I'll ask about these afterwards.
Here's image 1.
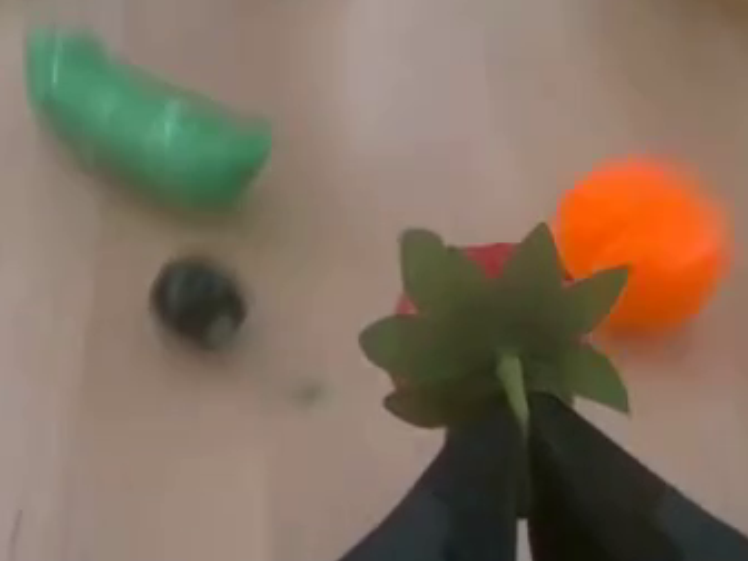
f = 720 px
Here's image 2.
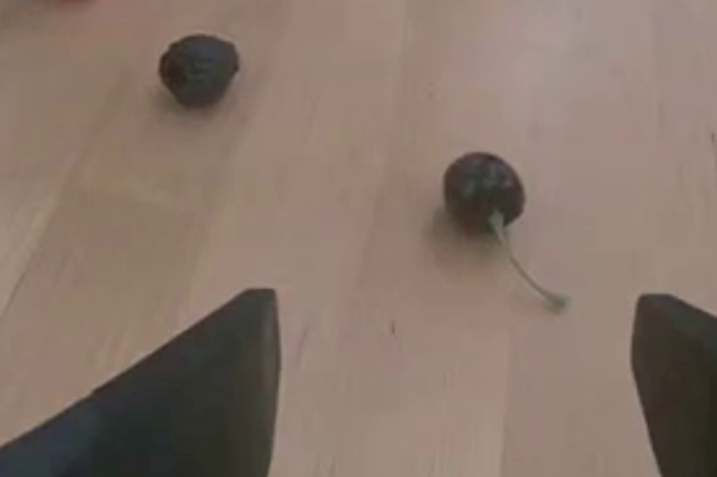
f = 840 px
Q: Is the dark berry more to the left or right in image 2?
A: left
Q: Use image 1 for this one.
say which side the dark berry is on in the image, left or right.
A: left
